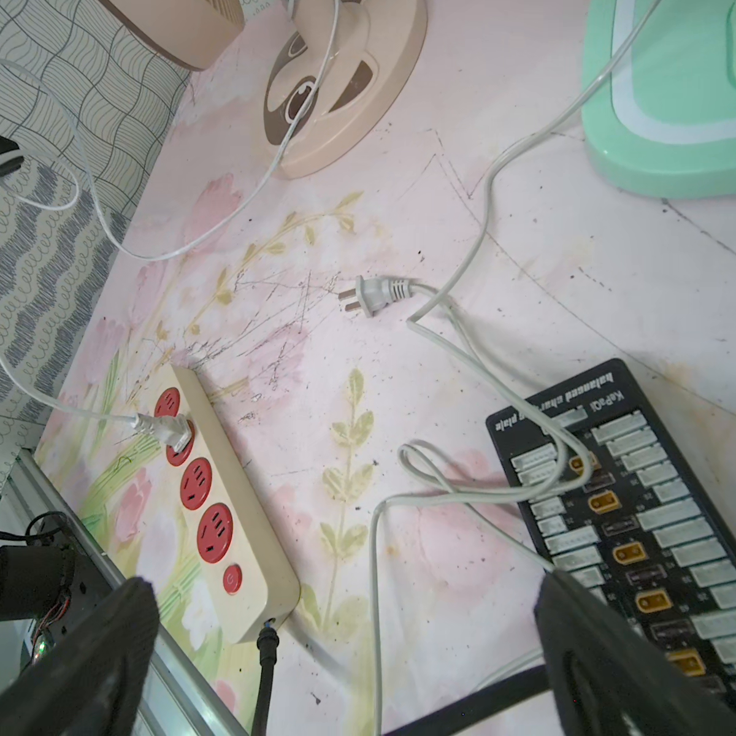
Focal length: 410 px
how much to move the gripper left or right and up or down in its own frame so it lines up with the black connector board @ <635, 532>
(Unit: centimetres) Go 11.8 centimetres right and 4.5 centimetres down.
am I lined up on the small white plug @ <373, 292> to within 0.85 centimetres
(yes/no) no
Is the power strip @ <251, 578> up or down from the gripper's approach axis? Move the gripper down.
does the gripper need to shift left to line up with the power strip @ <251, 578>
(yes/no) yes
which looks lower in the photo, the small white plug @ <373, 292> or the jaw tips In the photo, the jaw tips appear lower than the small white plug @ <373, 292>.
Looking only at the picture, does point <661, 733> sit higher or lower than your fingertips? Point <661, 733> is lower in the picture.
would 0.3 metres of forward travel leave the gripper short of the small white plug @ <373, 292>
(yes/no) no
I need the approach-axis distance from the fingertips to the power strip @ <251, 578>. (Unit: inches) Still 4.5 inches.
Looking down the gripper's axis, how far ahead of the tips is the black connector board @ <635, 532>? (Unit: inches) About 2.3 inches, forward only.
